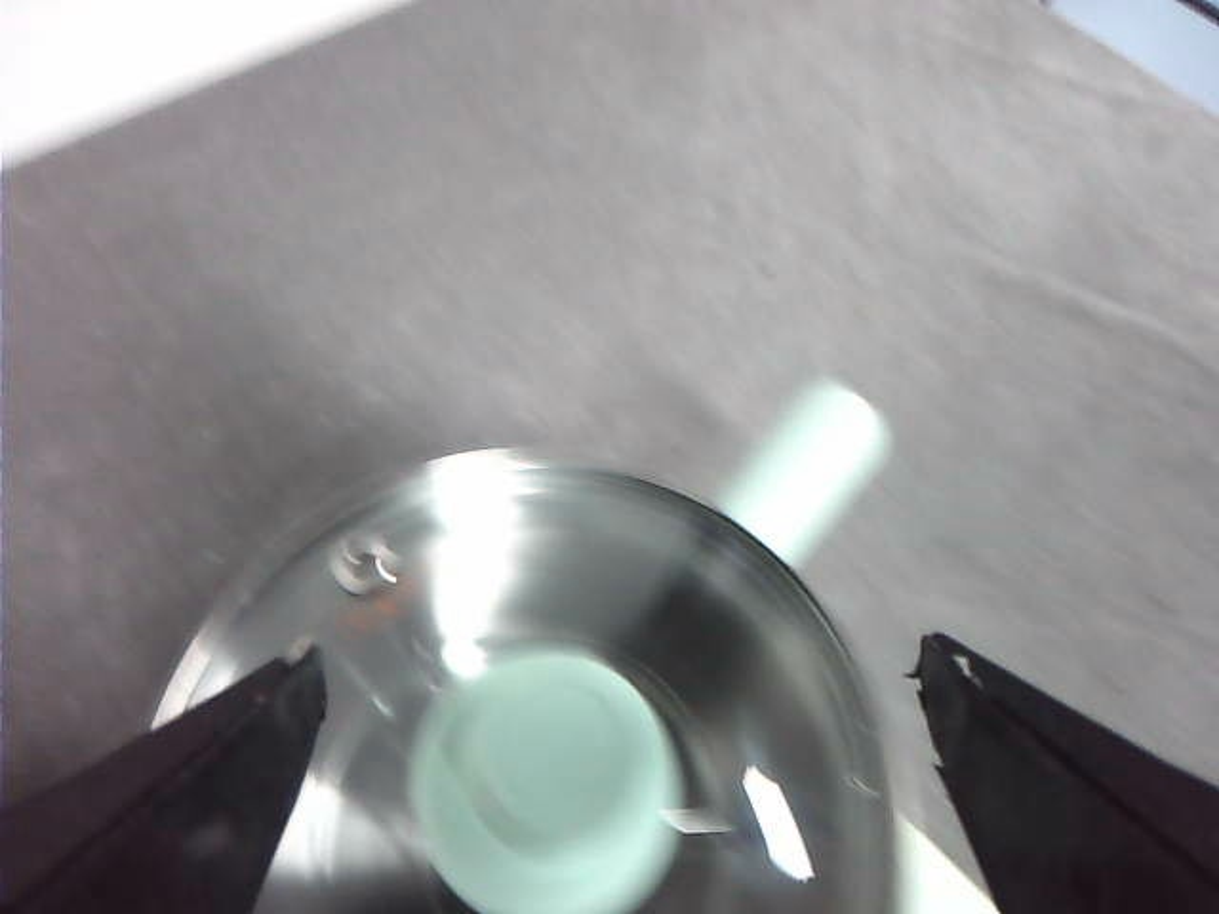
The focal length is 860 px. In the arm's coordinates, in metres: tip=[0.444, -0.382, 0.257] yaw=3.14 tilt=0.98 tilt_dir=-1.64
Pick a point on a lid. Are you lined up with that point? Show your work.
Lid: pixel (555, 707)
Spot straight below the gripper: (607, 757)
Gap right in the image ≈ -0.010 m
Gap up in the image ≈ 0.008 m
Image right, in the arm's axes = (cos(yaw), sin(yaw)) = (cos(3.14), sin(3.14)) = (-1.000, 0.002)
Image up, in the arm's axes = (-sin(yaw), cos(yaw)) = (-0.002, -1.000)
Move = gap right × image right + gap up × image up = -0.010 × (-1.000, 0.002) + 0.008 × (-0.002, -1.000) = (0.010, -0.008) m
Goal = tip + move = (0.444, -0.382) + (0.010, -0.008) = (0.454, -0.390) m
Length of the move = √(0.010² + (-0.008)²) = 0.013 m
Lined up (within 0.02 m)? 0.013 < 0.02, so yes
